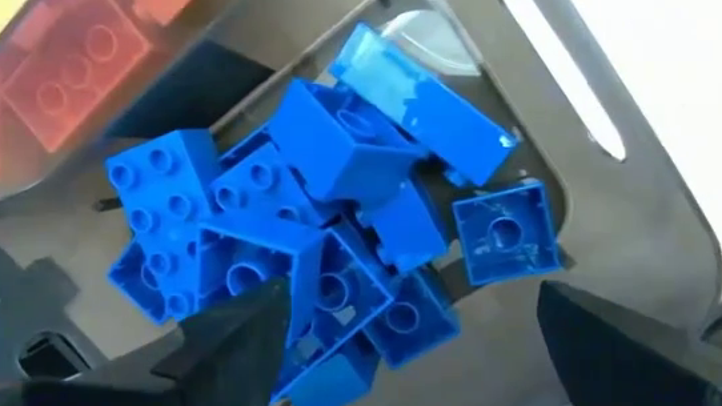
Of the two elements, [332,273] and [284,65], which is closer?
[332,273]

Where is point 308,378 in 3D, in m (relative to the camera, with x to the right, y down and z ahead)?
(-0.020, 0.066, 0.160)

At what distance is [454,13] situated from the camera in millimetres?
167

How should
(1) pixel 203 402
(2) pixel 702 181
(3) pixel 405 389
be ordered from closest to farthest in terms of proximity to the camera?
(1) pixel 203 402
(2) pixel 702 181
(3) pixel 405 389

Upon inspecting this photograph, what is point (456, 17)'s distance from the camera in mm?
167

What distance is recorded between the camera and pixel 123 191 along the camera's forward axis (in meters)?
0.155

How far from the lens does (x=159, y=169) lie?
148 millimetres

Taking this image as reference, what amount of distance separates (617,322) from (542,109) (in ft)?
0.357

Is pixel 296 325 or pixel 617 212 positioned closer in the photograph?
pixel 296 325

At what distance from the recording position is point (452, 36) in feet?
0.553

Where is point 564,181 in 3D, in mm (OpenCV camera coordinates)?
(81, -8, 168)

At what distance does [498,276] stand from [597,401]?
0.238 ft

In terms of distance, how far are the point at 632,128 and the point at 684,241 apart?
5.0 centimetres

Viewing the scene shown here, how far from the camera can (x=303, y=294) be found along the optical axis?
0.136m

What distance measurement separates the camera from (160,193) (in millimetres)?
152

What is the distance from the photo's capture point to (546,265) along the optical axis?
149 millimetres

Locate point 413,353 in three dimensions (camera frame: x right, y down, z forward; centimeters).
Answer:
(2.0, 5.8, 16.2)

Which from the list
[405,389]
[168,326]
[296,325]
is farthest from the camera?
[168,326]

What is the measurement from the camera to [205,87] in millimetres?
158

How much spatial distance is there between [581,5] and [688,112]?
0.056 m

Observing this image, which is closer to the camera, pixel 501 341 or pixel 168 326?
pixel 501 341

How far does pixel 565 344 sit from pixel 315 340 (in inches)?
3.32

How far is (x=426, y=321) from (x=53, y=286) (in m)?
0.194
